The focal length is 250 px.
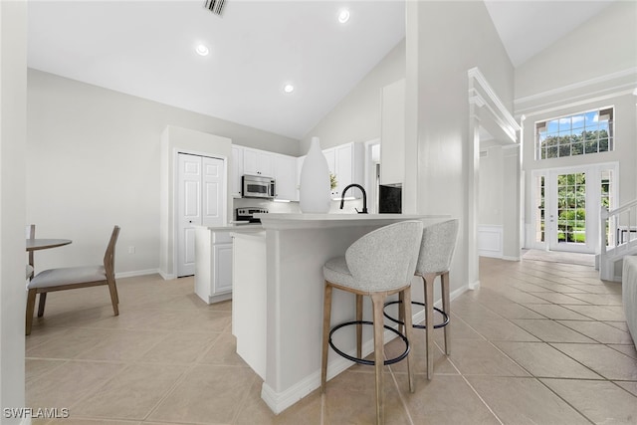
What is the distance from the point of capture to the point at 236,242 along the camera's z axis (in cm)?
167

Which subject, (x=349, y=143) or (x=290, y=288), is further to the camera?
(x=349, y=143)

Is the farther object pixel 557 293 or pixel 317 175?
pixel 557 293

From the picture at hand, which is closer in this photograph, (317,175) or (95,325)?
(317,175)

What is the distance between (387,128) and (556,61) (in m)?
4.43

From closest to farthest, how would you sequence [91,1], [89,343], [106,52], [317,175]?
[317,175] < [89,343] < [91,1] < [106,52]

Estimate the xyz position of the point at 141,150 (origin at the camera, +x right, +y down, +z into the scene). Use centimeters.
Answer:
(-278, -97, 391)

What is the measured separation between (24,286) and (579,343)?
3.41 metres

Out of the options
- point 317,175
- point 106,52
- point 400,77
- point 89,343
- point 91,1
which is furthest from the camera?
point 400,77

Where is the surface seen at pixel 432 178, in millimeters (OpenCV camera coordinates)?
(1116, -331, 2434)

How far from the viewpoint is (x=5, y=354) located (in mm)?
938

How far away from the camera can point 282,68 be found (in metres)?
4.18

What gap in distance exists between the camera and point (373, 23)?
387 cm

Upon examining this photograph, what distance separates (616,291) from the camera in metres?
3.11

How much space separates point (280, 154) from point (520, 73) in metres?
4.97

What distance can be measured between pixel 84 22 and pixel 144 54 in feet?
2.01

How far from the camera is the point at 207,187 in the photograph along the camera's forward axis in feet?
13.3

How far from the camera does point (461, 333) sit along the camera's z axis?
2.05 meters

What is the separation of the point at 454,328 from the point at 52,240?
3.72m

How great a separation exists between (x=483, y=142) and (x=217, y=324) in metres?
6.22

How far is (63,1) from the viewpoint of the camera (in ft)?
8.71

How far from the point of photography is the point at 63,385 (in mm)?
1426

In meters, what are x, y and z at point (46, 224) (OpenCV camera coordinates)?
(-3.54, 0.16, 3.23)
